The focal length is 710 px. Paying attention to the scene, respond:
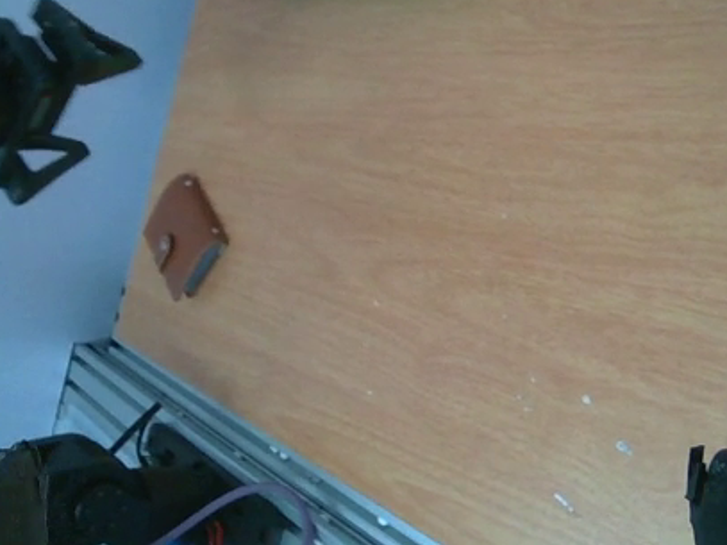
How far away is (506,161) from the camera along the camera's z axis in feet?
1.409

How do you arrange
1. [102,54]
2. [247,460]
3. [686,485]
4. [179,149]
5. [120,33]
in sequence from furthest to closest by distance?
[120,33]
[179,149]
[247,460]
[102,54]
[686,485]

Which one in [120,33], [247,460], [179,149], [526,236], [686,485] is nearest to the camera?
[686,485]

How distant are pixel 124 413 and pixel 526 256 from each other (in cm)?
48.2

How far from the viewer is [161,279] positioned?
2.316 feet

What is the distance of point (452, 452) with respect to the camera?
1.413 ft

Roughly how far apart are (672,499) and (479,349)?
0.435 ft

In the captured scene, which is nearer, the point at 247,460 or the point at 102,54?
the point at 102,54

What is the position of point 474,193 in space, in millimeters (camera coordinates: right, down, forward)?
(70, -50, 443)

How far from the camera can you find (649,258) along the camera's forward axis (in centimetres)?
36.0

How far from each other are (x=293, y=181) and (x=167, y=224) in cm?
17.9

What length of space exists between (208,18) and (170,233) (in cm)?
22.8

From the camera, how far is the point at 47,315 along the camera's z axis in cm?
78.8

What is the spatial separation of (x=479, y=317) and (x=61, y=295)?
21.61 inches

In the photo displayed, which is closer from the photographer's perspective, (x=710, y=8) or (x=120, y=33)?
(x=710, y=8)

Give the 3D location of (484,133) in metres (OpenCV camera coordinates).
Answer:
(0.077, -0.089, 0.444)

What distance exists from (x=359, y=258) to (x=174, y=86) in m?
0.361

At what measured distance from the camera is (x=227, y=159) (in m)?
0.648

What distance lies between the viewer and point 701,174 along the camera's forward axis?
13.60 inches

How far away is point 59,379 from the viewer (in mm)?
819

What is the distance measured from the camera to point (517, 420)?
402mm

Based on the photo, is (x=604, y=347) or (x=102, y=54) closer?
(x=604, y=347)

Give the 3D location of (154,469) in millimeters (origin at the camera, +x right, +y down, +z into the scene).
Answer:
(-163, 153, 553)
